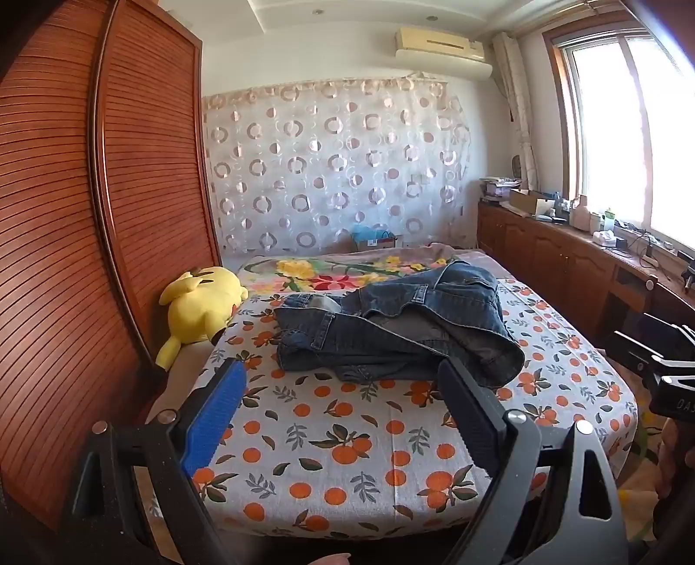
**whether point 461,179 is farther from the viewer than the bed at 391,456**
yes

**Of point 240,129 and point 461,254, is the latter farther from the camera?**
no

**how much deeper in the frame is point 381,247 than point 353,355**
158 centimeters

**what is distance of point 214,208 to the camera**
198 centimeters

